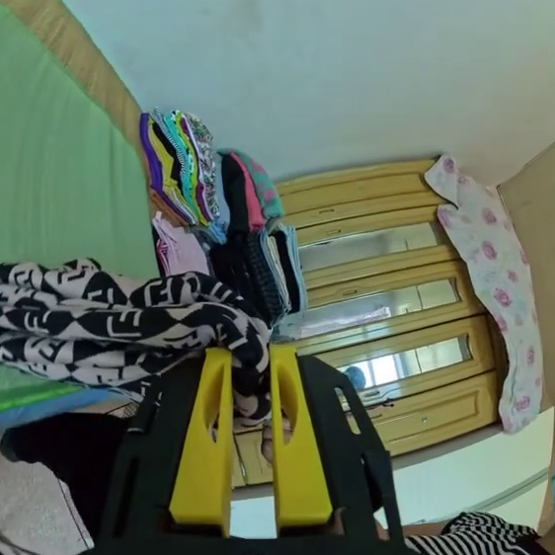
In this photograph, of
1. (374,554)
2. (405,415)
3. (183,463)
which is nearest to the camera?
(374,554)

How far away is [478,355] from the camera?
1.712 meters

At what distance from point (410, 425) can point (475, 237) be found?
147.6 cm

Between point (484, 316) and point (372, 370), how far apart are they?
3.285ft

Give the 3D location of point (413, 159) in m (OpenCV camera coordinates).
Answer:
(1.101, -1.021, 2.101)

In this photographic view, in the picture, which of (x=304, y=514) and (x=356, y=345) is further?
(x=356, y=345)

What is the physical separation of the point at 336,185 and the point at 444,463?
7.173ft

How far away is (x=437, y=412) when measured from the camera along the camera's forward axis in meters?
1.633

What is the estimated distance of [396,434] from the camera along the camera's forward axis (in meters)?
1.622

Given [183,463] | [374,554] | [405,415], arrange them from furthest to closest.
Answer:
[405,415]
[183,463]
[374,554]

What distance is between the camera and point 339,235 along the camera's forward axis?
1937mm

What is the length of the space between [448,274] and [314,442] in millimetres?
2185

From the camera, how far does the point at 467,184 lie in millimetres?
1948

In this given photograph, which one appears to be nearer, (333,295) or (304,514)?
(304,514)

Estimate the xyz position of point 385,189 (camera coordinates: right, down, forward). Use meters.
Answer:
(0.802, -0.692, 2.006)

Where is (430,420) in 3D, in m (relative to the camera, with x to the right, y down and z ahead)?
(1.127, 0.936, 1.623)

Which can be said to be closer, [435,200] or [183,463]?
[183,463]

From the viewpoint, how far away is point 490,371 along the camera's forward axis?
5.459 feet

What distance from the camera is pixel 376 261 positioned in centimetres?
190.1

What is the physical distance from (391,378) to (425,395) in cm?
28.7

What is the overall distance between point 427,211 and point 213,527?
2.301m

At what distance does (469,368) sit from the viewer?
1690mm

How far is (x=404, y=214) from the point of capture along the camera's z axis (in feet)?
6.411
